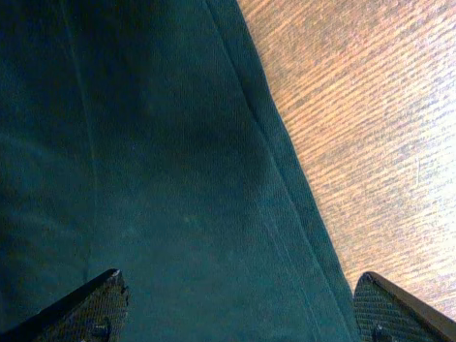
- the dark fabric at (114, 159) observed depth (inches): 7.9
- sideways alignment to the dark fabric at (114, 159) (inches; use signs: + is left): 3.2
